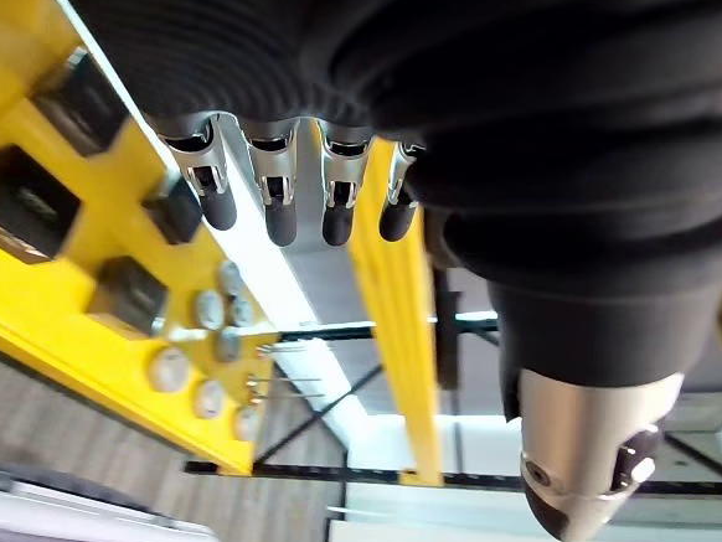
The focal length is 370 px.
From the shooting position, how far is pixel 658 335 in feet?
0.19

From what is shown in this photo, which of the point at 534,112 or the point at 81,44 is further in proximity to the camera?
the point at 81,44

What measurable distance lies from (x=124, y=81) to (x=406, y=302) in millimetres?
302

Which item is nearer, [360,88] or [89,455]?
[360,88]

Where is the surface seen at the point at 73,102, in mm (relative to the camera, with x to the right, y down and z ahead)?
(-432, -252, 576)

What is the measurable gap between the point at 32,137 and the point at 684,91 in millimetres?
715

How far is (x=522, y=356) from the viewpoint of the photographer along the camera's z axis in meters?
0.07

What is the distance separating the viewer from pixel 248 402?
103.6cm

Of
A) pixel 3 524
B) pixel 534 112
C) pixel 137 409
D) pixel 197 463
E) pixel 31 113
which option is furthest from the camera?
pixel 197 463

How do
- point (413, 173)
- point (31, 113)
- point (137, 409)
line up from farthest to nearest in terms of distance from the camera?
point (137, 409) > point (31, 113) > point (413, 173)

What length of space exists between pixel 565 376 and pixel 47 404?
37.88 inches

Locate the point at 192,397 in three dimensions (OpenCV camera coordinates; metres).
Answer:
(-0.377, 0.284, 0.823)

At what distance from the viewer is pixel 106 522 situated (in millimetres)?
252

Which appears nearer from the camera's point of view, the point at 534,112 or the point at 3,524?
the point at 534,112

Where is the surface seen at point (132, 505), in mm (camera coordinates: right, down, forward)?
(-180, 184, 284)

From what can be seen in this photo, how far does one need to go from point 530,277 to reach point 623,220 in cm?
1.5

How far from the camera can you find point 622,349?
0.197ft

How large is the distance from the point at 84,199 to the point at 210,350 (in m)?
0.43

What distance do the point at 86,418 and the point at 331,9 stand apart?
102.8cm

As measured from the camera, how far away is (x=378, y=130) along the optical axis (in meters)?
0.07

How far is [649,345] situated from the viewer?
5.9 centimetres

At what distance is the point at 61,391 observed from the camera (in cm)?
75.7

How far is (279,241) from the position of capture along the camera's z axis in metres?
0.19
